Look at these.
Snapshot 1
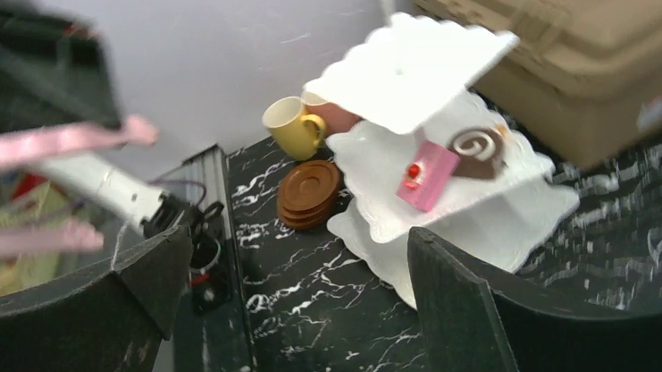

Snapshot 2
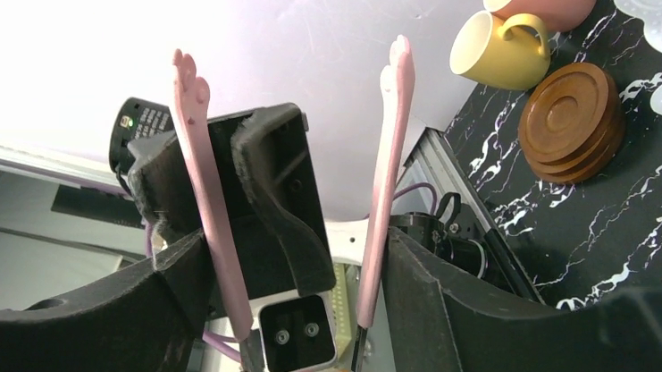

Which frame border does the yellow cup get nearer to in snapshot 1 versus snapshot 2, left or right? left
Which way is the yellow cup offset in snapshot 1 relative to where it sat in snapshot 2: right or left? left
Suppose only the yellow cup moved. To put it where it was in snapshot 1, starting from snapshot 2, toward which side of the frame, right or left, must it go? left
